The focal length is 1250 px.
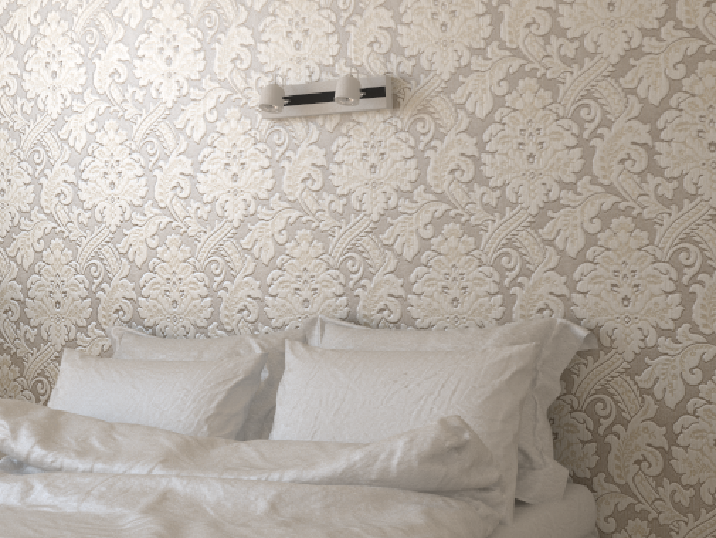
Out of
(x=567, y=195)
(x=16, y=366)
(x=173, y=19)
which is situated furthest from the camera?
(x=16, y=366)

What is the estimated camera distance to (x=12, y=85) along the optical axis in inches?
128

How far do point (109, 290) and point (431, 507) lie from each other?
4.43ft

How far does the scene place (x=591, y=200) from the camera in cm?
244

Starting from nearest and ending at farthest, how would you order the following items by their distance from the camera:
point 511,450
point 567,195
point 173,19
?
1. point 511,450
2. point 567,195
3. point 173,19

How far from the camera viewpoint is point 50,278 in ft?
10.5

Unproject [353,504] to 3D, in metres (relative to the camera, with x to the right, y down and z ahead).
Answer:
(0.00, 0.37, 2.03)

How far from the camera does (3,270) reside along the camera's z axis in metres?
3.29

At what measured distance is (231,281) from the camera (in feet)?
9.55

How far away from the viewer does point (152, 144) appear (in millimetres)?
3017

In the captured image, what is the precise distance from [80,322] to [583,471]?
4.39 feet

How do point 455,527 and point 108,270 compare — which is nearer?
point 455,527

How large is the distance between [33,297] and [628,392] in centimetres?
158

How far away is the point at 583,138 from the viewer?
2.45 m

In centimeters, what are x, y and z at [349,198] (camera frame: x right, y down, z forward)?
(-2, -16, 274)

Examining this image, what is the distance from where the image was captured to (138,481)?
7.23 feet

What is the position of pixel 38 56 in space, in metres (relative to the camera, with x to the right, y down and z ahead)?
(-0.81, -0.54, 3.20)

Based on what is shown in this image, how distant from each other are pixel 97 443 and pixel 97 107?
0.98 m

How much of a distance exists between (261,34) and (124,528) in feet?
4.04

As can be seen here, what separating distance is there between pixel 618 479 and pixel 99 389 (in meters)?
1.08

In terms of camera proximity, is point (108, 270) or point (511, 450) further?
point (108, 270)

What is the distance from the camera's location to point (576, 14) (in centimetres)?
244

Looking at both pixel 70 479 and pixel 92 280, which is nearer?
pixel 70 479
